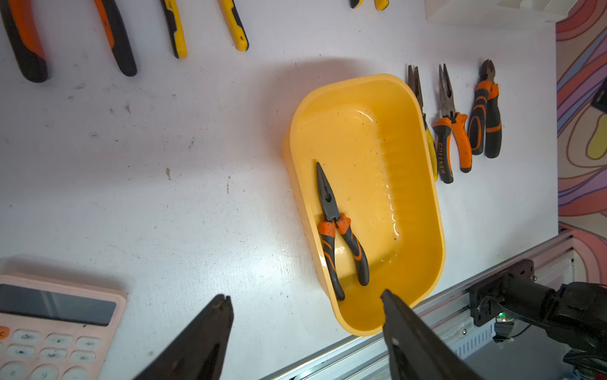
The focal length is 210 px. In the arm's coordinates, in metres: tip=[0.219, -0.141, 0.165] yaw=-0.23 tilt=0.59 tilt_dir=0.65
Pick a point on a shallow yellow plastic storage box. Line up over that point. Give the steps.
Shallow yellow plastic storage box: pixel (357, 125)
Where the gripper would land: (249, 232)
Offset right in the image ≈ 0.138 m
Offset up in the image ≈ 0.121 m
Image right, in the arm's axes = (cos(yaw), sin(yaw)) = (cos(-0.23), sin(-0.23)) = (0.974, -0.228)
Image up, in the arm's axes = (-sin(yaw), cos(yaw)) = (0.228, 0.974)
Move = offset right × image right + offset up × image up = 0.138 × (0.974, -0.228) + 0.121 × (0.228, 0.974) = (0.162, 0.086) m
Goal = tip + move = (0.219, -0.141) + (0.162, 0.086) = (0.381, -0.055) m
Distance to move = √(0.162² + 0.086²) = 0.183 m
Lined up before moving (within 0.02 m)? 0.183 ≥ 0.02, so no
